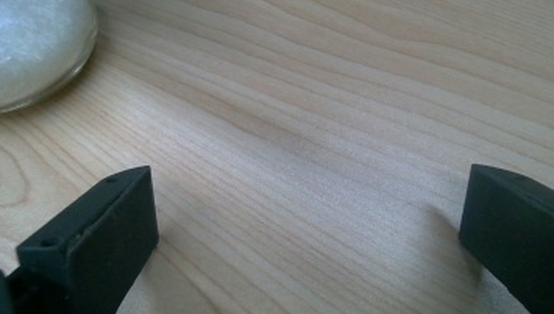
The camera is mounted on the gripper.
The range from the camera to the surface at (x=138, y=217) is 9 cm.
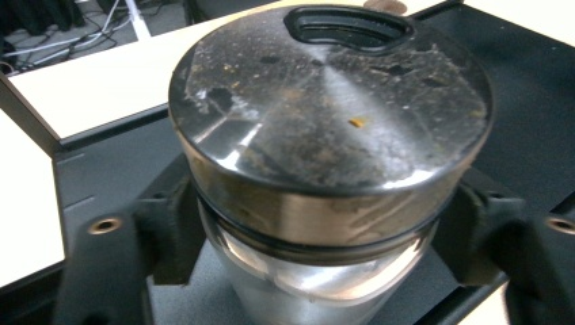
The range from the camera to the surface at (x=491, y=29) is 33 cm.
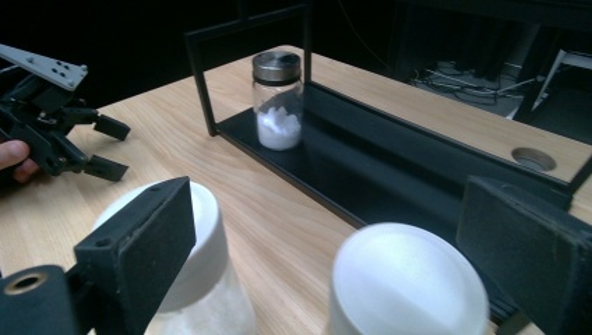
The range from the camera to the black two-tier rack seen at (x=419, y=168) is 35 cm.
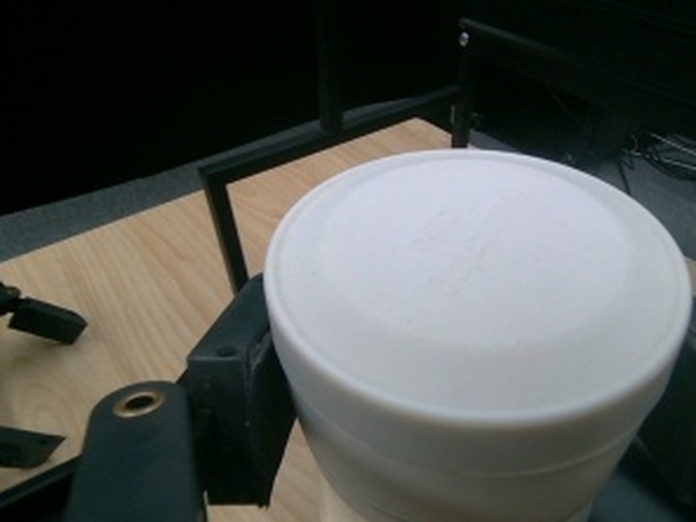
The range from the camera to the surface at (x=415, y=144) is 57 cm.
